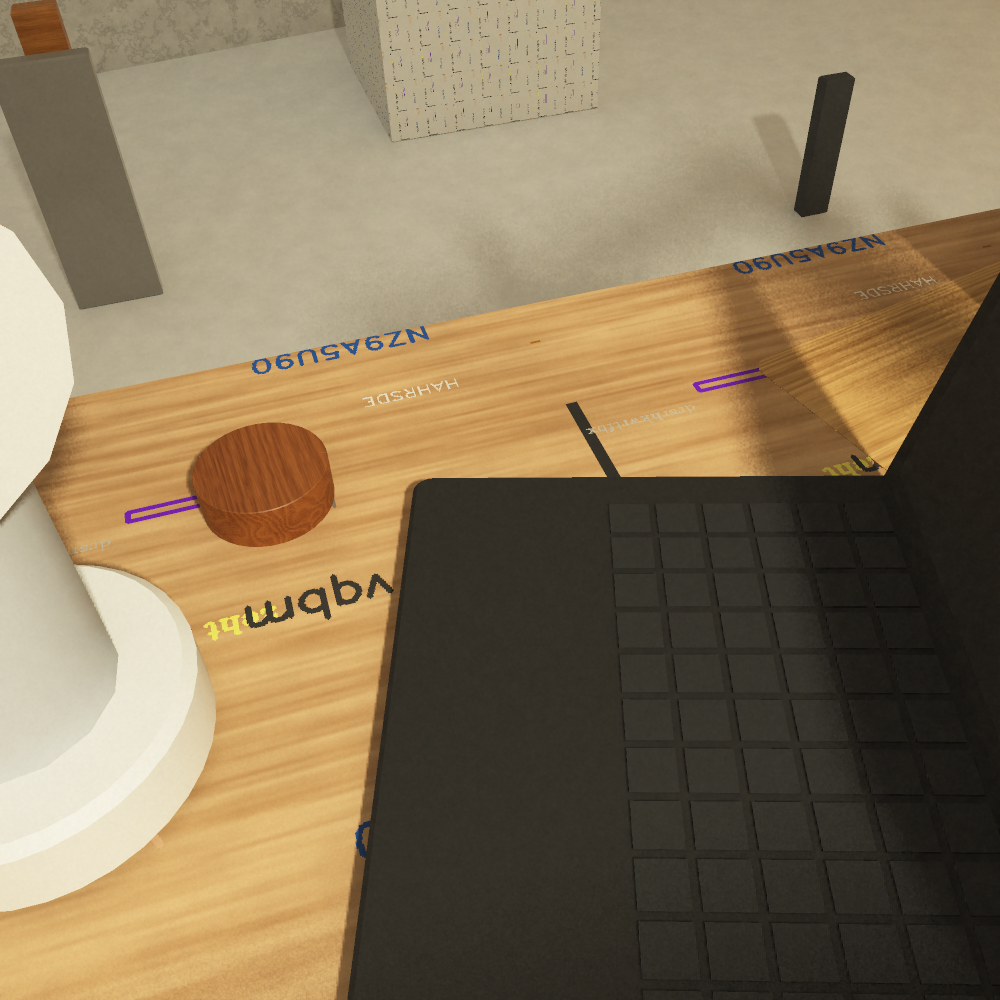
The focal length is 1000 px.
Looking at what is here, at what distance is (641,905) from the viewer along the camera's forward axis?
293 mm

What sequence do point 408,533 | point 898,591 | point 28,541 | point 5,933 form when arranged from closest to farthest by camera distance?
point 28,541, point 5,933, point 898,591, point 408,533

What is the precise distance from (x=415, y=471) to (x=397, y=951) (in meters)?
0.215

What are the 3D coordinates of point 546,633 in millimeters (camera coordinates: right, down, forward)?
(17, 49, 366)

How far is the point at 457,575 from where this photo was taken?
1.272 ft

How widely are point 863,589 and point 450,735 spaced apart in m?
0.164

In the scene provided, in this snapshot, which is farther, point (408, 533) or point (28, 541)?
point (408, 533)

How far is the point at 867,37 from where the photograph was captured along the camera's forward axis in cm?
284.9

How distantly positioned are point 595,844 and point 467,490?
0.537ft

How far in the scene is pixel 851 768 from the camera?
1.056 feet

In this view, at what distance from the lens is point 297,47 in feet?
9.662

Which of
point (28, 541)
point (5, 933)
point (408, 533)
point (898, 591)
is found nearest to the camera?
point (28, 541)

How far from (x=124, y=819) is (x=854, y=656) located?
248 mm

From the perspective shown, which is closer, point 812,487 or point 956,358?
point 956,358

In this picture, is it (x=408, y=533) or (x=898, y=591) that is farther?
(x=408, y=533)

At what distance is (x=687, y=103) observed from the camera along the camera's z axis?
101.40 inches

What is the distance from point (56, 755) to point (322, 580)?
124 millimetres

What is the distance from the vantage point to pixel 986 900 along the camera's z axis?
11.42 inches

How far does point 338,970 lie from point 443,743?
0.075m

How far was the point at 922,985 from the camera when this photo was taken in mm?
275

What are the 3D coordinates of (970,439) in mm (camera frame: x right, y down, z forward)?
(168, -22, 357)

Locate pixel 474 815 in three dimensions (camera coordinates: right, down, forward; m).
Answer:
(-0.008, 0.099, 0.316)

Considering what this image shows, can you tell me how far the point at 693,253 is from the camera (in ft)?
6.751
